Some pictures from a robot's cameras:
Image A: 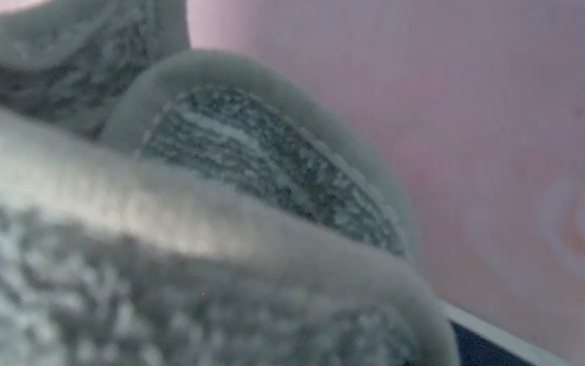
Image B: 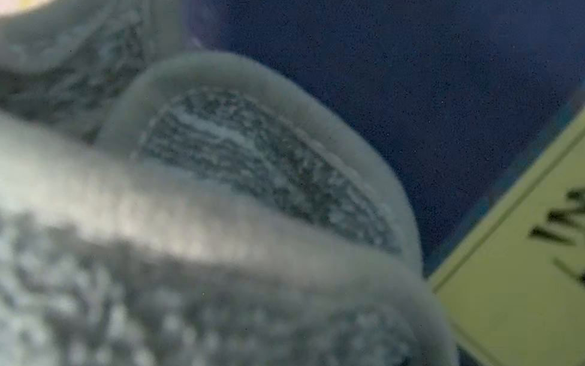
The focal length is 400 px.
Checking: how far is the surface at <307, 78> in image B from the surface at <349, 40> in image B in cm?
1 centimetre
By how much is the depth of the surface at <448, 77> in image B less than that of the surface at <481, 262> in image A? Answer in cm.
2 centimetres
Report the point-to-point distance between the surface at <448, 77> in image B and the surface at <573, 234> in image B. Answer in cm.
4 centimetres
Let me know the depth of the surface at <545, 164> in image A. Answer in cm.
9 centimetres
